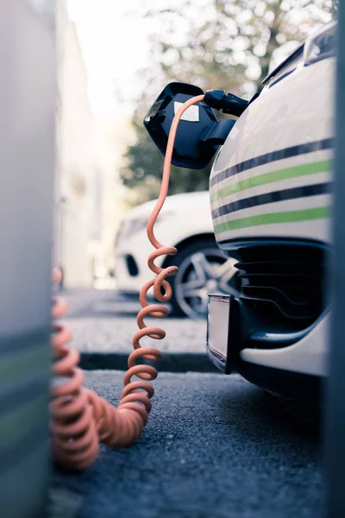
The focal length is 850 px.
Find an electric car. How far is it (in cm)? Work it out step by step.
Position in the image: (268, 214)
Edge pixels: (271, 72), (276, 393)
Apparent size = sqrt((276 - 271)^2 + (393 - 72)^2) = 321 px
Physical size: about 66.1 cm
Depth = focal length * physical size / apparent size = 850 * 66.1 / 321 = 175.0 cm
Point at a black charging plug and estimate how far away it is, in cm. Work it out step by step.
Position in the image: (225, 102)
Edge pixels: (204, 95), (245, 108)
Apparent size = sqrt((245 - 204)^2 + (108 - 95)^2) = 43 px
Physical size: about 10.2 cm
Depth = focal length * physical size / apparent size = 850 * 10.2 / 43 = 201.6 cm
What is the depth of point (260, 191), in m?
1.72
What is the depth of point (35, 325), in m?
1.32
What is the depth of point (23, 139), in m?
1.31
